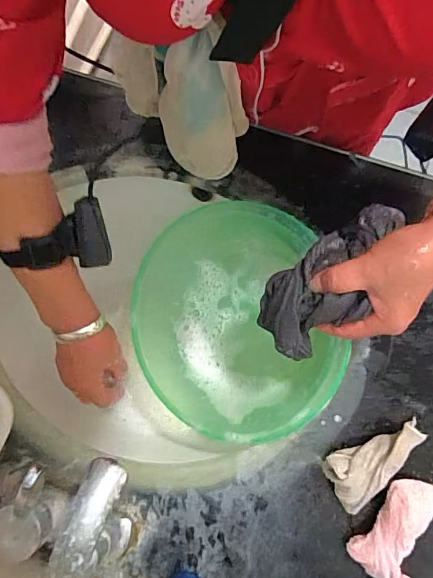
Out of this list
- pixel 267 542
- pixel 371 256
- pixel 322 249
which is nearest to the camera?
pixel 371 256

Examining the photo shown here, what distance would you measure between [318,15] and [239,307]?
1.054 ft

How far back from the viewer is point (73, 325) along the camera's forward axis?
472 mm

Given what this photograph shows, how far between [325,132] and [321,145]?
0.060 ft

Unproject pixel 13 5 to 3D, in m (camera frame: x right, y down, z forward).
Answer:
(-0.121, -0.169, 0.256)

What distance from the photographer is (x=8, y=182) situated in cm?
37.4

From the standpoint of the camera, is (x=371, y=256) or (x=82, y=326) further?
(x=82, y=326)

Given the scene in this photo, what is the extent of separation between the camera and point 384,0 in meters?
0.243

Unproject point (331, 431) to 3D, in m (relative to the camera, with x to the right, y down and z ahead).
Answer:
(0.122, 0.152, 0.456)

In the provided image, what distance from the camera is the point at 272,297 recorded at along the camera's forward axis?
15.40 inches

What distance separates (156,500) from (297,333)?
0.230 meters

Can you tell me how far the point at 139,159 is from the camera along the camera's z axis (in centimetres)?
51.6

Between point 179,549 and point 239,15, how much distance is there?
46.7 centimetres

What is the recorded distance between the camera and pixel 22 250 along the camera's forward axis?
406 millimetres

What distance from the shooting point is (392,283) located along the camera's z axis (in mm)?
334

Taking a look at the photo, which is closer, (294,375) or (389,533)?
(389,533)

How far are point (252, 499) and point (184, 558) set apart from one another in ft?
0.290

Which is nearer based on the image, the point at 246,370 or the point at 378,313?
the point at 378,313

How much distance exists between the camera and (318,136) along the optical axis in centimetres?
51.4

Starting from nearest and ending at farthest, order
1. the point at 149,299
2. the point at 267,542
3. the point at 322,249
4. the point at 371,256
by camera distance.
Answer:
1. the point at 371,256
2. the point at 322,249
3. the point at 267,542
4. the point at 149,299

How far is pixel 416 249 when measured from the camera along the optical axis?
1.060ft

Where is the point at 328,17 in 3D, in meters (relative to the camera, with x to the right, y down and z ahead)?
(0.070, -0.169, 0.267)

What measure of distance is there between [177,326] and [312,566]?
0.294m
